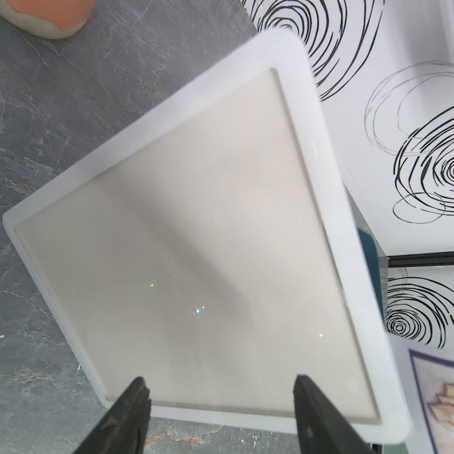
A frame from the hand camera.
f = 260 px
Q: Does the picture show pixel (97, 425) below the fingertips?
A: yes
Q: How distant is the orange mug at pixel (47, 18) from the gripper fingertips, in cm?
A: 26.5 cm
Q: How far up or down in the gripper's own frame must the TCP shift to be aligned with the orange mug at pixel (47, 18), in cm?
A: 13.7 cm up
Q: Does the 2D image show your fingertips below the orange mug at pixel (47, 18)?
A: yes
